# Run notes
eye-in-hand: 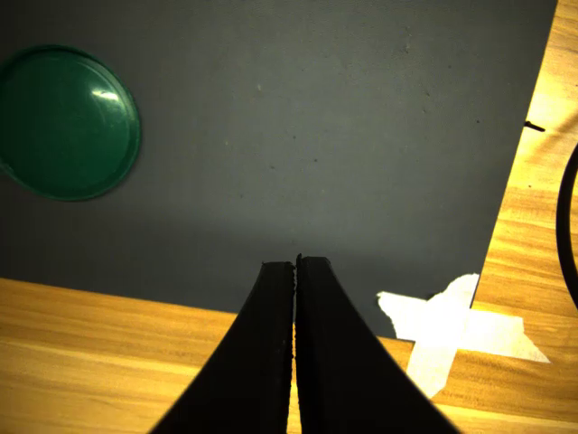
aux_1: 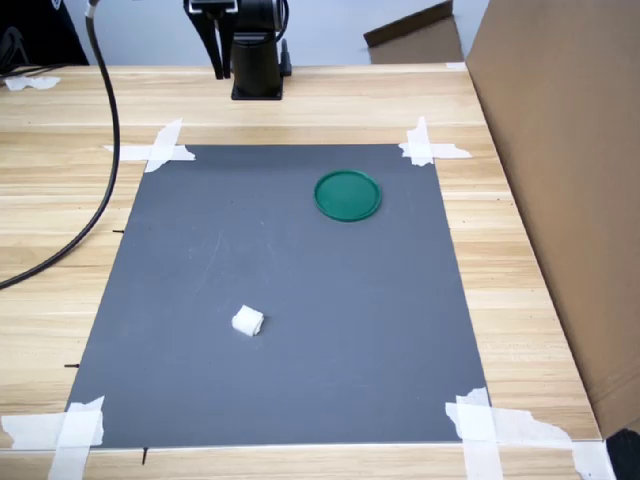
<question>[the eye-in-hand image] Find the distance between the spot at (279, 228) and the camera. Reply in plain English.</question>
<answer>About 33.9 cm from the camera.</answer>
